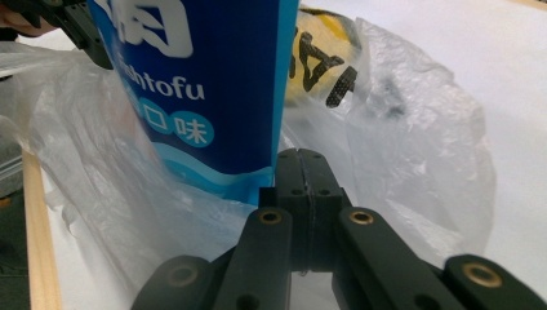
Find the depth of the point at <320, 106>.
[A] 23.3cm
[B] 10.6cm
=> A
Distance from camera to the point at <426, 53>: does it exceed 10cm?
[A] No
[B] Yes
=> B
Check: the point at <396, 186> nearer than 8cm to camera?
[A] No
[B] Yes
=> A
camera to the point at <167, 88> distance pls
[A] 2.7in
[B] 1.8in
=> A
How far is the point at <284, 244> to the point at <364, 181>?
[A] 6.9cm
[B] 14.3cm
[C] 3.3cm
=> B
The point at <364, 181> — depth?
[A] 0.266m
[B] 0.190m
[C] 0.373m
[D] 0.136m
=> B
